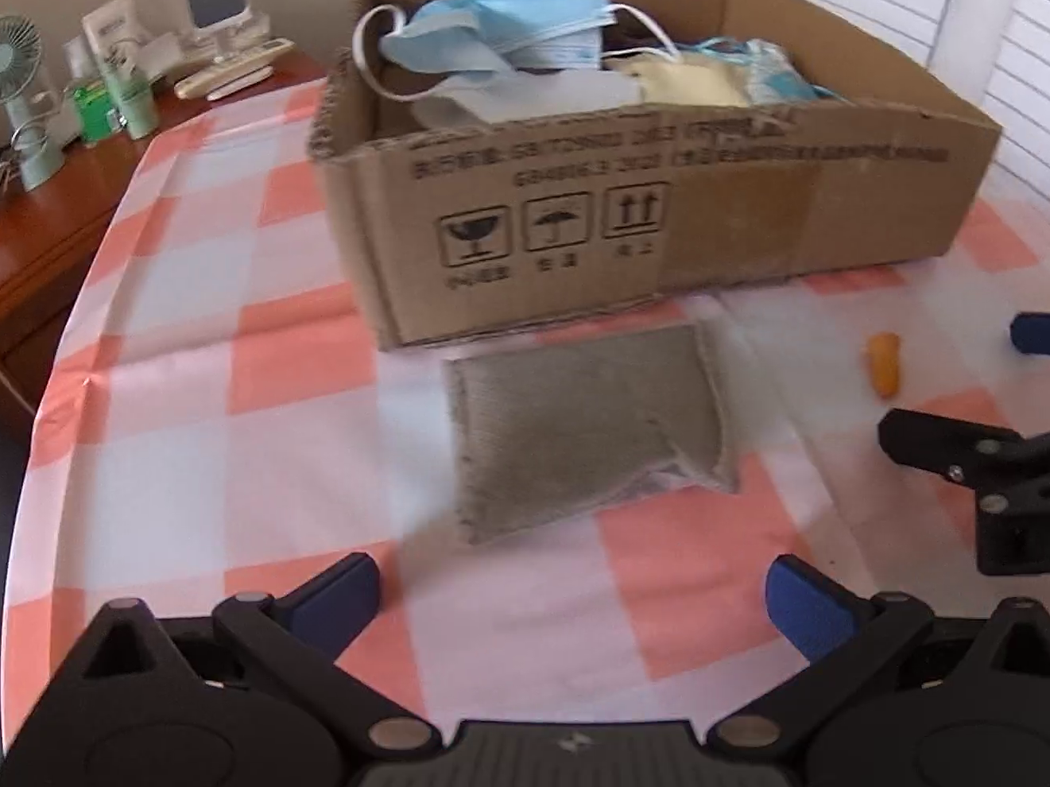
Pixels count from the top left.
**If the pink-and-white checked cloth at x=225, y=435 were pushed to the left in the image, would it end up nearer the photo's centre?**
no

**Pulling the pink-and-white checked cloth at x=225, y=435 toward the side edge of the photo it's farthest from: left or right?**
right

